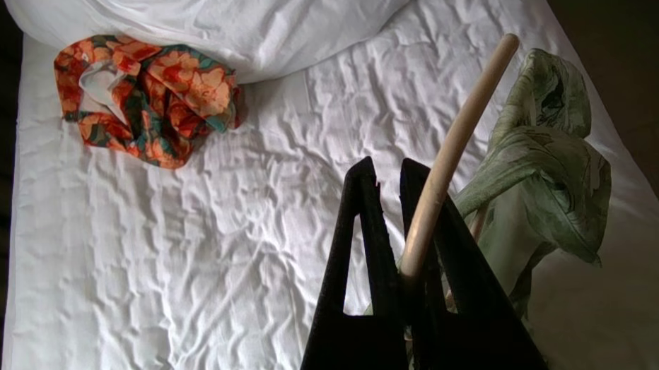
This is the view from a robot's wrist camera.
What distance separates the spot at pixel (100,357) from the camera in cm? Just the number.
81.2
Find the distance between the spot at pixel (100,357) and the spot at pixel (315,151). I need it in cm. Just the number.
52.5
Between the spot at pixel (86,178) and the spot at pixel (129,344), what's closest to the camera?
spot at pixel (129,344)
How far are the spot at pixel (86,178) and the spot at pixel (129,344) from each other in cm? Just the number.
36.6
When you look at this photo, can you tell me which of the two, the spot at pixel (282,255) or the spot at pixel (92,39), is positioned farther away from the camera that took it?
spot at pixel (92,39)
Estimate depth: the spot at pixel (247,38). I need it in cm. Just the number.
84.5
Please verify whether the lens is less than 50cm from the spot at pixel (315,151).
No.
